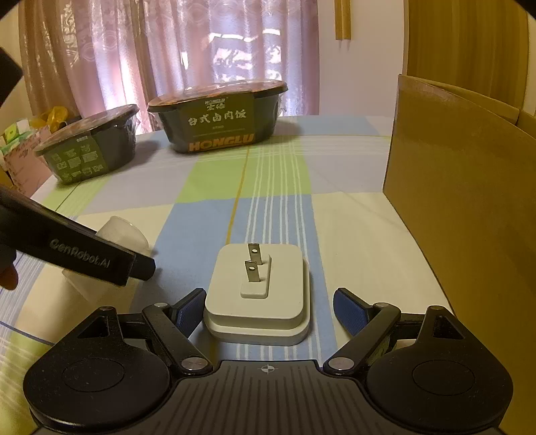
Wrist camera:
**Question:** Would you mind estimating how wide the white plug adapter is? Use a full sentence.
**Answer:** Side to side, the width of the white plug adapter is about 5.5 centimetres.

